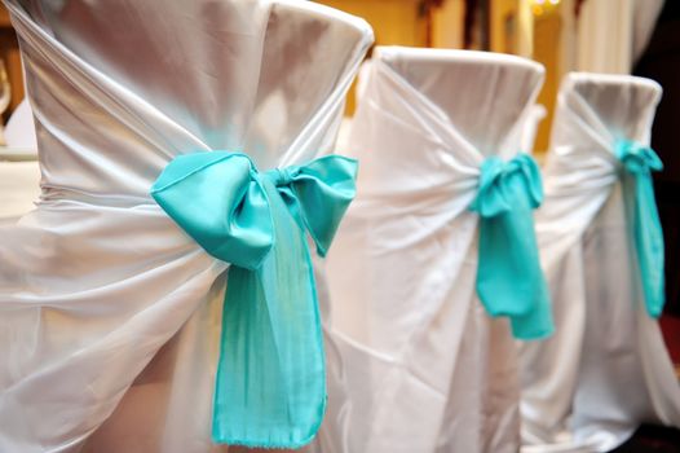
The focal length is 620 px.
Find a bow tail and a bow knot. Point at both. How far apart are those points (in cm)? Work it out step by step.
Bow tail: at (272, 347), depth ≈ 77.1 cm
Bow knot: at (263, 284), depth ≈ 76.6 cm
Difference across the image ≈ 8.0 cm
Depth difference = 77.1 - 76.6 = 0.5 cm
Distance = √(difference across the image² + depth difference²) = √(8.0² + 0.5²) = 8.0 cm
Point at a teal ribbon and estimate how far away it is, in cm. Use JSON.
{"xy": [512, 246], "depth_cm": 113.9}
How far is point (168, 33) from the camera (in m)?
0.732
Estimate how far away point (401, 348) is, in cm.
113.9
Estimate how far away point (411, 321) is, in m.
1.144
